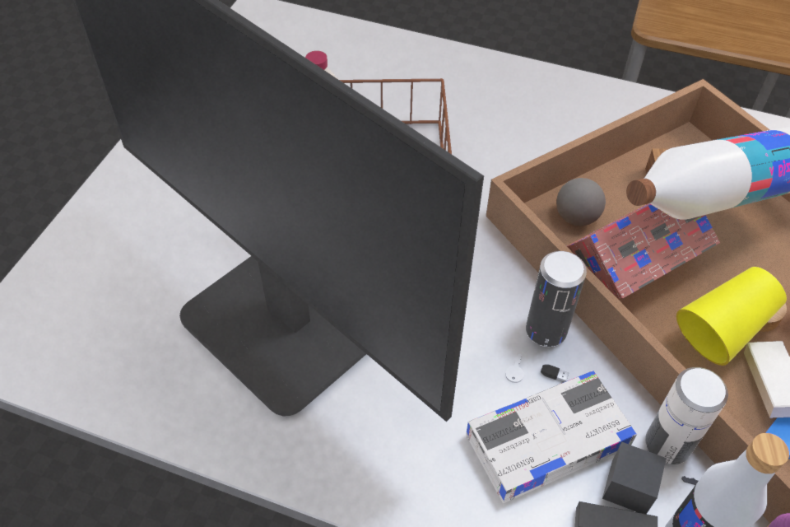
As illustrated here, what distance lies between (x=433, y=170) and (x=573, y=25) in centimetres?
224.5

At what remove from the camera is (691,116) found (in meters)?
1.269

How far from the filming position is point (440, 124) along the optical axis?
126.6 cm

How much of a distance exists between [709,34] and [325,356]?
133.5cm

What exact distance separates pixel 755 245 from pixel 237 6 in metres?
0.961

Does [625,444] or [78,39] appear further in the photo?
[78,39]

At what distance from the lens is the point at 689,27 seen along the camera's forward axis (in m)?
1.867

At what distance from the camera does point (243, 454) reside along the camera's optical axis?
36.60 inches

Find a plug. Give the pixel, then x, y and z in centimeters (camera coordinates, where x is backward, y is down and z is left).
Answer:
[554,372], at (-99.0, 13.3, -19.5)

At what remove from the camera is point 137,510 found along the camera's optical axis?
1.626 m

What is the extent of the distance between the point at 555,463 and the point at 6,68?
223.9 centimetres

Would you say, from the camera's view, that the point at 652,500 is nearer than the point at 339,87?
No

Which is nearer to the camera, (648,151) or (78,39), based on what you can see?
(648,151)

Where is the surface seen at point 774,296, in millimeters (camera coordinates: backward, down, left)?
(-966, 40, -453)

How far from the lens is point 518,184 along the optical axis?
112.5cm

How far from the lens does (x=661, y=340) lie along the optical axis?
1026 mm

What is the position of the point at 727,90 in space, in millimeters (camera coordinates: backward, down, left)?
(-2435, -518, -1001)

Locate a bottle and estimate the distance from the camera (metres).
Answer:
(734, 487), 0.728 metres

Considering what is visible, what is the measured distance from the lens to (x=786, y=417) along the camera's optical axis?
95.3 cm
